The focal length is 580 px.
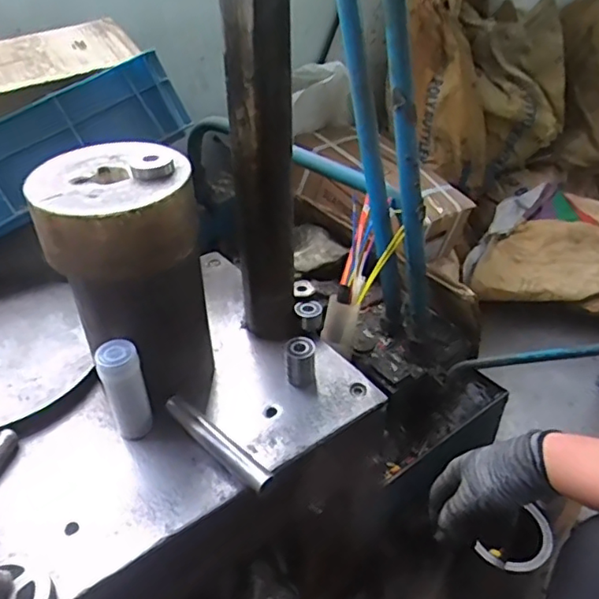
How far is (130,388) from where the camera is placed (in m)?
0.58

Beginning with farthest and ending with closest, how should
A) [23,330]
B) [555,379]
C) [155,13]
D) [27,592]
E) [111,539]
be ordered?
[555,379]
[155,13]
[23,330]
[111,539]
[27,592]

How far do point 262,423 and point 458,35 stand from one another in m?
1.12

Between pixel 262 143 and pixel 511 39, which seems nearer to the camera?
pixel 262 143

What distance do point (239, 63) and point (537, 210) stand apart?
1228 mm

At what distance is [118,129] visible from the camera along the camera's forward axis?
80.3 centimetres

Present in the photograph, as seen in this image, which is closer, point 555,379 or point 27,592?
point 27,592

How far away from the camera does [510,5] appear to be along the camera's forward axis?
151.7 centimetres

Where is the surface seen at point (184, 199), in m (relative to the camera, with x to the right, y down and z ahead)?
(-0.106, -0.091, 0.528)

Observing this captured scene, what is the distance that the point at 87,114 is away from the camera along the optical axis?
30.94 inches

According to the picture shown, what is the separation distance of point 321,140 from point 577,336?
2.590 ft

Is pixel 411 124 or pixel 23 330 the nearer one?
pixel 411 124

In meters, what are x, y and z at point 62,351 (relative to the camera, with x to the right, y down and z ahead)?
(-0.285, 0.062, 0.695)

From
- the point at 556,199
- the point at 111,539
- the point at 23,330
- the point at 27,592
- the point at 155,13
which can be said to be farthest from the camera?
the point at 556,199

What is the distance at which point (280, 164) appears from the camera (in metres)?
0.61

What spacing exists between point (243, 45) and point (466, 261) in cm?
107.9

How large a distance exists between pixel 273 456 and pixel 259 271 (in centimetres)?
21.3

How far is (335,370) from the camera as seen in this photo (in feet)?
2.28

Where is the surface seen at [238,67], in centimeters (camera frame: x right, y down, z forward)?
(-5.7, -21.6, 53.8)

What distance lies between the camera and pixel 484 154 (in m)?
1.51

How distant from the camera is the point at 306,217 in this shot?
112.4 cm

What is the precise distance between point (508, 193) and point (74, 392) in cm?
132.8

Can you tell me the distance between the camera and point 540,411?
1.22 m
